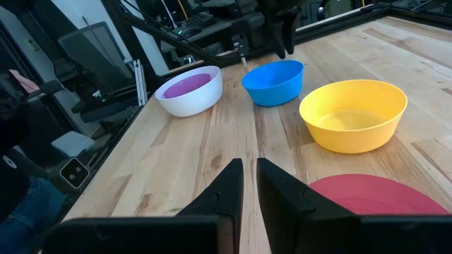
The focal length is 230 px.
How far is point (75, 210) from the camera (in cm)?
36.6
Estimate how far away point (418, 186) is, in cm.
22.3
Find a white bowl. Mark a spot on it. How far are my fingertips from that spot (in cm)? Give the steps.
Where the fingertips would meet: pixel (254, 166), depth ≈ 10.9 cm
White bowl: pixel (189, 100), depth ≈ 47.9 cm
Ahead = object depth - fingertip depth = 47.9 - 10.9 = 37.0 cm
Right of the fingertips ≈ -10.0 cm
Down from the fingertips ≈ -7.5 cm
Straight-line distance = √(ahead² + right² + down²) = √(37.0² + (-10.0)² + (-7.5)²) = 39.1 cm
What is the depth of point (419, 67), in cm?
38.4
